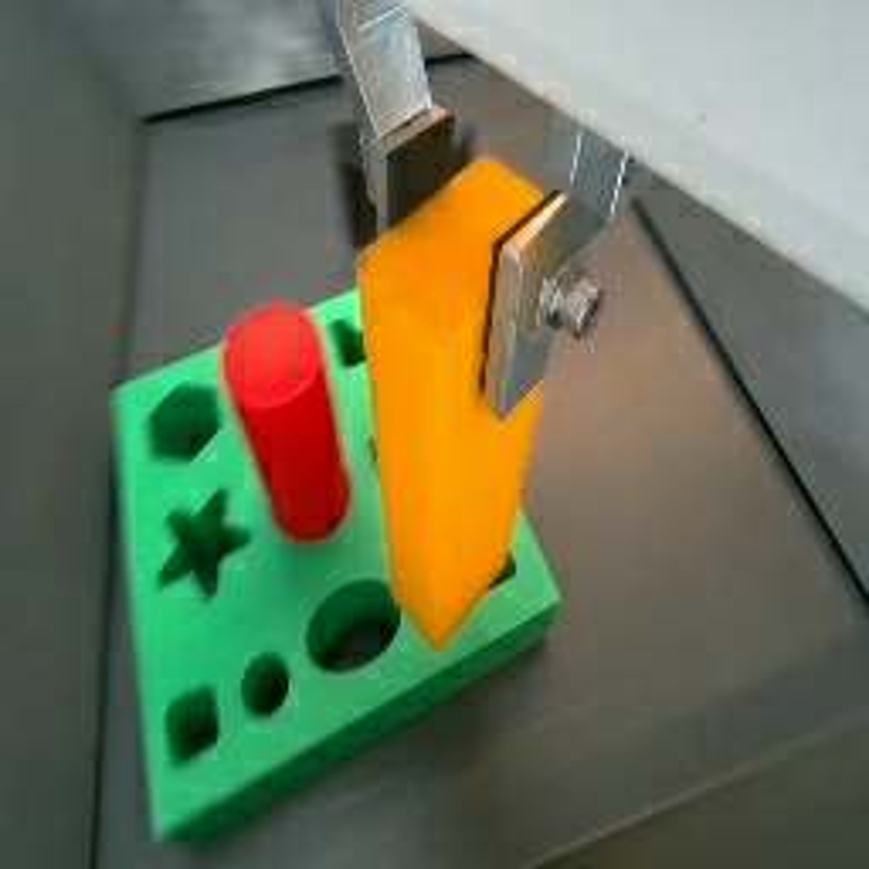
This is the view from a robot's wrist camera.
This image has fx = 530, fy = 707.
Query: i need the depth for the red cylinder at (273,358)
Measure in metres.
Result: about 0.254 metres
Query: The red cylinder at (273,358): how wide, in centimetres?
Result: about 4.0 centimetres
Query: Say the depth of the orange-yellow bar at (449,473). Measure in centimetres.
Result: about 15.9 centimetres
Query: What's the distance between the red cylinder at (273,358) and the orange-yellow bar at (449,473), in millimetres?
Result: about 129 millimetres
